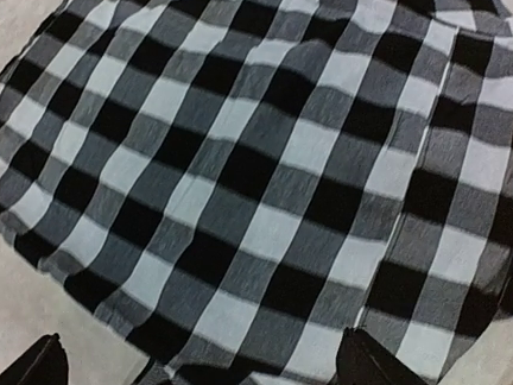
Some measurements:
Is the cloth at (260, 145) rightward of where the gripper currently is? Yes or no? Yes
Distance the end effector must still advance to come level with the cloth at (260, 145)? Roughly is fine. 10 in
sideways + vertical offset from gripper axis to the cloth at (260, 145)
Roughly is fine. Right: 2 in / down: 2 in
